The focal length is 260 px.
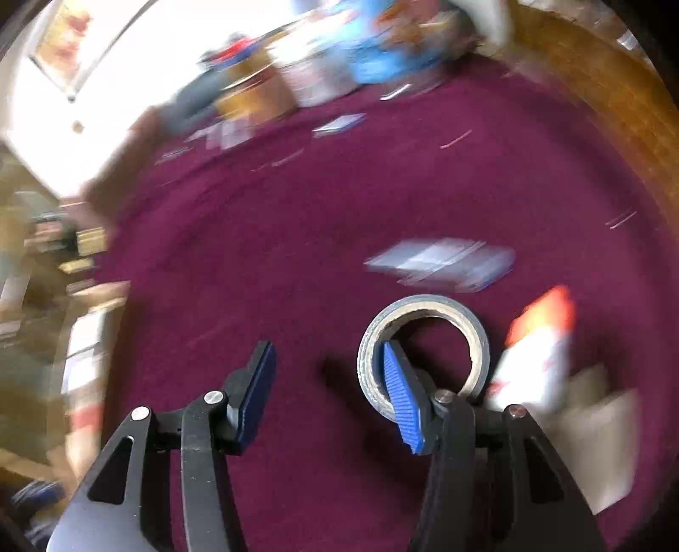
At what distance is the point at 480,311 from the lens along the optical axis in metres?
0.12

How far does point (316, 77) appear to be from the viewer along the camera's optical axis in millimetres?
249

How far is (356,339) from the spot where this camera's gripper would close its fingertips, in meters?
0.02

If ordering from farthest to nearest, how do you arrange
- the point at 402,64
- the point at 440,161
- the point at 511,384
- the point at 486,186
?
1. the point at 402,64
2. the point at 440,161
3. the point at 486,186
4. the point at 511,384

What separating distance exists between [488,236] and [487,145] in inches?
3.40

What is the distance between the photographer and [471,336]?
0.10 m

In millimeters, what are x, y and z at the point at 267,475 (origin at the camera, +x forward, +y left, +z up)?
(118, 34, -115)

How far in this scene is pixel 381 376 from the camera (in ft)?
0.36

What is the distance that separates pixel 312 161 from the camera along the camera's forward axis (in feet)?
0.75

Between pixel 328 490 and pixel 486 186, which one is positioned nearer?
pixel 328 490

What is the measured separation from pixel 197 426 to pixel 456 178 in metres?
0.19

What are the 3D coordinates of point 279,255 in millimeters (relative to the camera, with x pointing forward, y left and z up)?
(189, 34, 17)

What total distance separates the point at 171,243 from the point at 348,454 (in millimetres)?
299

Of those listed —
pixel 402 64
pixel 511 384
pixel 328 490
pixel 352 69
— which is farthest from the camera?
pixel 352 69

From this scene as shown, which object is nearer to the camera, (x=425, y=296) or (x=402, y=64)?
(x=425, y=296)

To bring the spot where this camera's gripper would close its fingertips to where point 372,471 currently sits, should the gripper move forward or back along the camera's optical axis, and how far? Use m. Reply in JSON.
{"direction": "back", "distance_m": 0.029}

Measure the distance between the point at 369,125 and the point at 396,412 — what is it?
0.24m

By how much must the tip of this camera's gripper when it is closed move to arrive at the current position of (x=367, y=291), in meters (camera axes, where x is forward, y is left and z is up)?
(0.018, -0.022, 0.029)

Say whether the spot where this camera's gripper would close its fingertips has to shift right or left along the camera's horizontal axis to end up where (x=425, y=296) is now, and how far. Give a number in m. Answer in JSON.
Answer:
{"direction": "right", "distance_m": 0.045}

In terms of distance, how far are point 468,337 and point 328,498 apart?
108mm

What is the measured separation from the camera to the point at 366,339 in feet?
0.39

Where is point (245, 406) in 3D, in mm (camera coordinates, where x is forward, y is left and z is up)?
(75, 26, -41)

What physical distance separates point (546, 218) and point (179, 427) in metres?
0.21

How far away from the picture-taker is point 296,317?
0.522 feet

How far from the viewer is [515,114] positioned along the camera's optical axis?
147mm

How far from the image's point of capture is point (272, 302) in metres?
0.17
